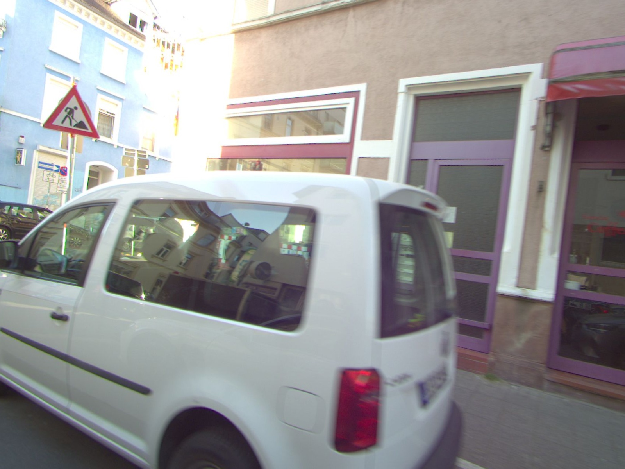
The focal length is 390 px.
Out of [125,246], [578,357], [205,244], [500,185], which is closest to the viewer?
[205,244]

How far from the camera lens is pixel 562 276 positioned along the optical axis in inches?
183

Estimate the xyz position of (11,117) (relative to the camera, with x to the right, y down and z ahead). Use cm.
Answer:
(-1314, -490, 1717)

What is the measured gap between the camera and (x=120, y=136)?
2131 cm

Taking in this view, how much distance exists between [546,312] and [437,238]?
3163mm

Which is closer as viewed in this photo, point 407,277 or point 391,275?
point 391,275

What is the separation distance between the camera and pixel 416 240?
1.85m

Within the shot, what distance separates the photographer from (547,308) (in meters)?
4.46

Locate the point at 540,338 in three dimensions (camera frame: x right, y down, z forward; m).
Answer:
(2.68, 1.18, 4.46)

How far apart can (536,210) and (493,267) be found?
852 millimetres

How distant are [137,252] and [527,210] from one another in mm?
4354

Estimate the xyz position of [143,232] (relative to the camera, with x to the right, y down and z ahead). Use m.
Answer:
(-1.02, -0.01, 2.34)

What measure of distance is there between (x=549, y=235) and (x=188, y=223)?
4.22m

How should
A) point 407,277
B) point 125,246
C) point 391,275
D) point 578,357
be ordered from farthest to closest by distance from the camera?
point 578,357
point 125,246
point 407,277
point 391,275

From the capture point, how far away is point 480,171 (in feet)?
16.7

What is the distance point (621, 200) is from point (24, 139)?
21822 millimetres

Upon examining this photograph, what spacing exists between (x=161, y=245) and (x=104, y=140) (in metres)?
21.1

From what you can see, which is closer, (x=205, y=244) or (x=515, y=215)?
(x=205, y=244)

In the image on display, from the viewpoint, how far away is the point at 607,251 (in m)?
8.16

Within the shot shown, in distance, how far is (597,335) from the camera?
613cm

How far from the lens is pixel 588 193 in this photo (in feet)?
26.3

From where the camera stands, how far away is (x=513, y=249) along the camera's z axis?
15.4ft

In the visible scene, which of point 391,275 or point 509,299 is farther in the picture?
point 509,299
